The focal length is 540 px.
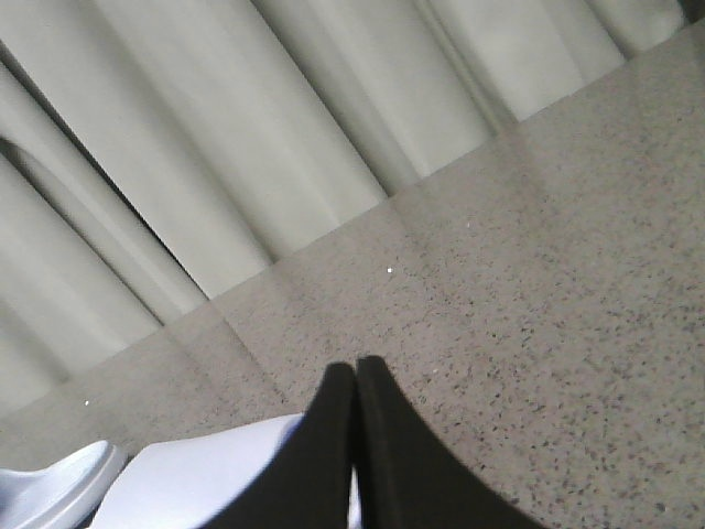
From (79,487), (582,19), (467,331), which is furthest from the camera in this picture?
(582,19)

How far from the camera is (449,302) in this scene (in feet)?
1.135

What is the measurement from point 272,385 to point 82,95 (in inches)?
16.26

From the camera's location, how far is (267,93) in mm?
596

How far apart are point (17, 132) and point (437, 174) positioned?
1.551ft

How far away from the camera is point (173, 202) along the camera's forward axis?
2.093ft

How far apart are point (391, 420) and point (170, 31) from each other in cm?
59.3

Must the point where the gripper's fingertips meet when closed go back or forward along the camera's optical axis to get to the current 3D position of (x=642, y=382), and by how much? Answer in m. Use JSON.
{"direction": "forward", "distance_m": 0.093}

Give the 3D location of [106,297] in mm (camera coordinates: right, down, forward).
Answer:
(-318, 56, 690)

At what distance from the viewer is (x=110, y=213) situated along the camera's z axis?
0.645 m

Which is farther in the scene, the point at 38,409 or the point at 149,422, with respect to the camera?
the point at 38,409

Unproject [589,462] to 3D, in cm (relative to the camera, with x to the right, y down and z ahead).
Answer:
(8.3, 7.4, 19.4)

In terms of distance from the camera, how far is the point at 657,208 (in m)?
0.306

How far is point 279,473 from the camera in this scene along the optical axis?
7.3 cm

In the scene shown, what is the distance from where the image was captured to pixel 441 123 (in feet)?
1.982

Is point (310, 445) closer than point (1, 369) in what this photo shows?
Yes

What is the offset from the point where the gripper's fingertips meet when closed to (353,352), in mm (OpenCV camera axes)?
(-3, 35, 244)

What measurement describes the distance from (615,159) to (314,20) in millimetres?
350

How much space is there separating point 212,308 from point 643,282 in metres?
0.503

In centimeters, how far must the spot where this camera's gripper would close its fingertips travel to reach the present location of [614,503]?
11.3

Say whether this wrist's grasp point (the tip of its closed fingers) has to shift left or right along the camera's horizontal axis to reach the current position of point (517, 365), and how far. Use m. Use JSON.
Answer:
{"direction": "right", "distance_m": 0.076}

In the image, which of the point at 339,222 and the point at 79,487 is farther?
the point at 339,222

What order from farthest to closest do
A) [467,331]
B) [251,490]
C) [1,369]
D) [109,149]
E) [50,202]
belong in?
[1,369]
[50,202]
[109,149]
[467,331]
[251,490]

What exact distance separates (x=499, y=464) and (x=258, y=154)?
0.486 metres

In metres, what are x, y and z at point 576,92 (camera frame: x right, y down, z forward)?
(0.233, -0.171, 0.577)

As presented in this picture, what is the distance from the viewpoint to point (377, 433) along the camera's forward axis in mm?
83

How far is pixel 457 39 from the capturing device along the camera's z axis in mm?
582
